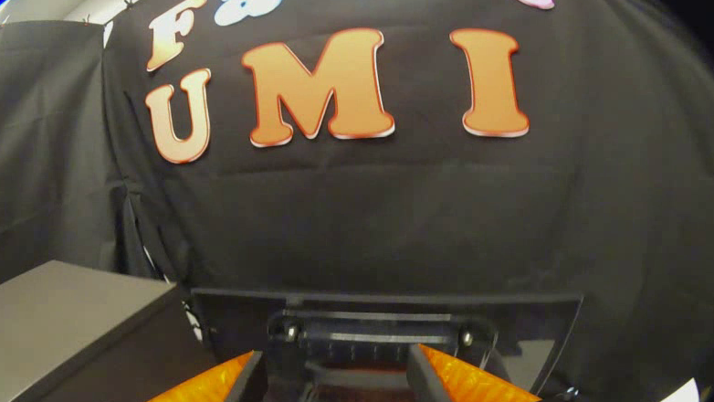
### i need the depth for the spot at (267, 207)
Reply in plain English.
I'd say 83.3 cm.

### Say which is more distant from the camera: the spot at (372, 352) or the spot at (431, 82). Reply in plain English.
The spot at (431, 82) is further away.

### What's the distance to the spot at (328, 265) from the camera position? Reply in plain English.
The depth is 82.2 cm.

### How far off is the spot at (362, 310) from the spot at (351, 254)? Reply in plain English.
About 55.8 cm, straight-line.

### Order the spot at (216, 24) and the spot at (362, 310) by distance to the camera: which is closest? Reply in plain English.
I'd say the spot at (362, 310).

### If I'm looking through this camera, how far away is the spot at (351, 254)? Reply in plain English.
About 79.0 cm from the camera.

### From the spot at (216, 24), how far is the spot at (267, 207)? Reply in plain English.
Best guess: 73.2 cm.

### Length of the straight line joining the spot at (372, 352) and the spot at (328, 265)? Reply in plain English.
60.8 cm or so.

